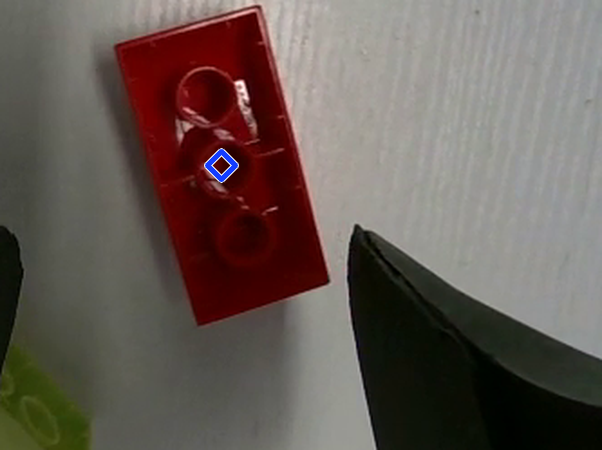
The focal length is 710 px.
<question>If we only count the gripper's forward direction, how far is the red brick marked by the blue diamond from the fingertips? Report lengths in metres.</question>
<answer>0.016</answer>
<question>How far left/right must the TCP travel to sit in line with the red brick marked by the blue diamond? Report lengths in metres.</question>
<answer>right by 0.008</answer>
